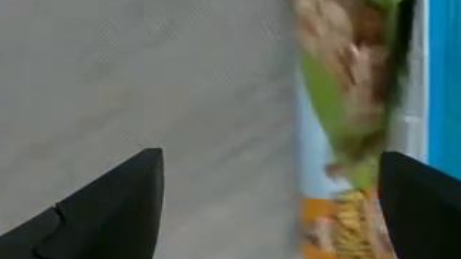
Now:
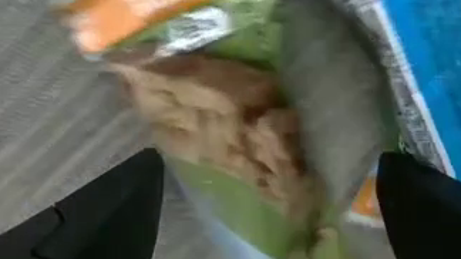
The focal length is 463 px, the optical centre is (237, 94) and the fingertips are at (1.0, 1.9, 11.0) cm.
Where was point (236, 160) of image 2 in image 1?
[338, 66]
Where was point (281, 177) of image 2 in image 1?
[360, 91]
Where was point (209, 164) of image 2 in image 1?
[321, 59]
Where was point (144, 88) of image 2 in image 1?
out of view
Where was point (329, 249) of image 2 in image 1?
[365, 168]
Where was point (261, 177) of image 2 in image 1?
[347, 83]
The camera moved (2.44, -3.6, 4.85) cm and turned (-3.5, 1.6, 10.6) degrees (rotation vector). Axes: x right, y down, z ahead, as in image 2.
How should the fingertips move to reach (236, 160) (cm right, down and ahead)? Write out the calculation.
In image 1: (338, 66)
Lens distortion: small
Corrected for the turn = (338, 66) rotated by (3.5, -1.6, -10.6) degrees = (316, 21)
Parallax in y = 21 − 160 = -139 px
Pixels from centre = 21 − 94 = -73 px
Depth = (focal length × move down − pixels from centre × move ahead) / parallax = (463 × (-3.6) − (-73) × 4.85) / (-139) = (-1666.8 − (-354.05)) / (-139) = -1312.75 / (-139) = 9.4 cm
Right of the camera = (x − centre x) × depth / focal length = (236 − 237) × 9.4 / 463 = 0.0 cm
Down from the camera = (y − centre y) × depth / focal length = (160 − 94) × 9.4 / 463 = 1.3 cm
Offset = (right, down, depth) − fingertips = (0.0, 1.3, 9.4) − (1.0, 1.9, 11.0) = (-1.0, -0.6, -1.6) cm
Would closing now pinch that exact spot? maybe
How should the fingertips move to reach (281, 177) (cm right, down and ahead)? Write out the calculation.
In image 1: (360, 91)
Lens distortion: small
Corrected for the turn = (360, 91) rotated by (3.5, -1.6, -10.6) degrees = (342, 42)
Parallax in y = 42 − 177 = -135 px
Pixels from centre = 42 − 94 = -52 px
Depth = (focal length × move down − pixels from centre × move ahead) / parallax = (463 × (-3.6) − (-52) × 4.85) / (-135) = (-1666.8 − (-252.2)) / (-135) = -1414.6 / (-135) = 10.5 cm
Right of the camera = (x − centre x) × depth / focal length = (281 − 237) × 10.5 / 463 = 1.0 cm
Down from the camera = (y − centre y) × depth / focal length = (177 − 94) × 10.5 / 463 = 1.9 cm
Offset = (right, down, depth) − fingertips = (1.0, 1.9, 10.5) − (1.0, 1.9, 11.0) = (0.0, 0.0, -0.5) cm
Would closing now pinch that exact spot? yes
